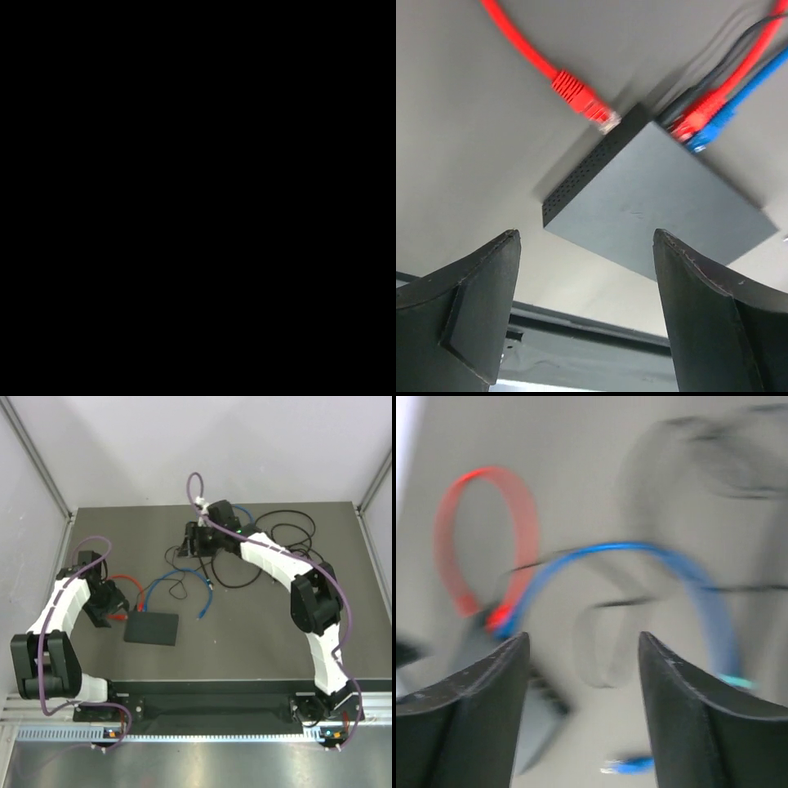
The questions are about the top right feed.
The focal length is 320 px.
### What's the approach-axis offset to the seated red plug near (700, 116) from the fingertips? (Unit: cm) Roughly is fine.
7

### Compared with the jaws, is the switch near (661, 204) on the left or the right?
right

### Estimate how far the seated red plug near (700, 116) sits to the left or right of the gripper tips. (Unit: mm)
right by 67

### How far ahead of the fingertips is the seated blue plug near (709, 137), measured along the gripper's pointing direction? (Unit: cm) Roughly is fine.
7

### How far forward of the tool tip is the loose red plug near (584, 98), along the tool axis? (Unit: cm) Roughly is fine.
7

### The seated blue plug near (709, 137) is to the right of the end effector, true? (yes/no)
yes

